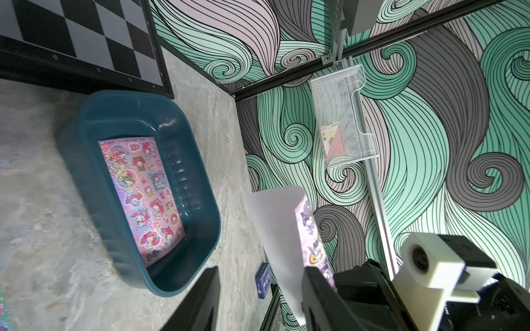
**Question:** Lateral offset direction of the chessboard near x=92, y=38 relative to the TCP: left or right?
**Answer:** left

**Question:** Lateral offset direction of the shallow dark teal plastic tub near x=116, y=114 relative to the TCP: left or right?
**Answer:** left

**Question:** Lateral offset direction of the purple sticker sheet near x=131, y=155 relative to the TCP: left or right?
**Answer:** left

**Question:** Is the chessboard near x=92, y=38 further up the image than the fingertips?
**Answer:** yes

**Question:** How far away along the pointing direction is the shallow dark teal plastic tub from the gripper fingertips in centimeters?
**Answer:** 20.2

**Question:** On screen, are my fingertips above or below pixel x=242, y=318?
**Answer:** above

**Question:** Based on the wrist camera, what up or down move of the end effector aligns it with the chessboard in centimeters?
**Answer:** 11.9 up

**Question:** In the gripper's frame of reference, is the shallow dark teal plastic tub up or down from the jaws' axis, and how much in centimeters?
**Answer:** 3.5 up

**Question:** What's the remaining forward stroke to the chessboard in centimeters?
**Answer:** 20.7

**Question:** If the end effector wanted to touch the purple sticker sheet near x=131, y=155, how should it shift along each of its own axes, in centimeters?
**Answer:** 19.7 left / 2.3 down / 19.8 forward

